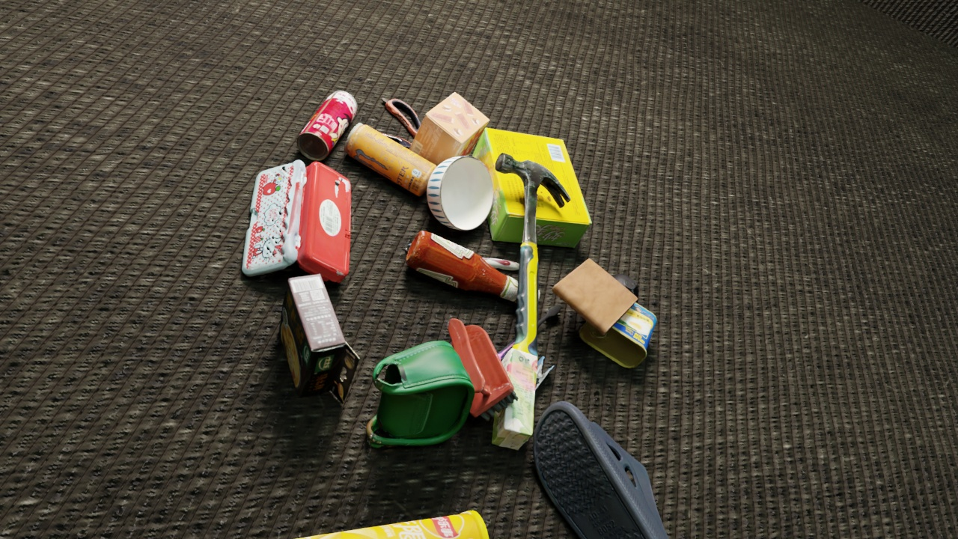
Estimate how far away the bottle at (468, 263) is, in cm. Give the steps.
Edge pixels: (408, 249), (518, 289)
Physical size across the line of sight ≈ 17.5 cm
Apparent size = √((518 − 408)² + (289 − 249)²) = 117 px
Focal length ≈ 690 px
Depth = focal length × physical size ÷ apparent size = 690 × 17.5 ÷ 117 = 103.2 cm
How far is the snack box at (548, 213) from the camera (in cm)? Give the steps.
Edge pixels: (537, 135), (537, 243)
Physical size across the line of sight ≈ 18.6 cm
Apparent size = 243 − 135 = 108 px
Depth = focal length × physical size ÷ apparent size = 690 × 18.6 ÷ 108 = 118.8 cm
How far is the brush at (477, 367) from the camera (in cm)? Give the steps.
Edge pixels: (453, 318), (479, 416)
Physical size across the line of sight ≈ 13.3 cm
Apparent size = √((479 − 453)² + (416 − 318)²) = 101 px
Depth = focal length × physical size ÷ apparent size = 690 × 13.3 ÷ 101 = 90.9 cm
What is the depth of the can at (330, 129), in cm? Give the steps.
Edge pixels: (350, 93), (304, 157)
Physical size across the line of sight ≈ 12.7 cm
Apparent size = √((350 − 304)² + (157 − 93)²) = 79 px
Depth = focal length × physical size ÷ apparent size = 690 × 12.7 ÷ 79 = 110.9 cm
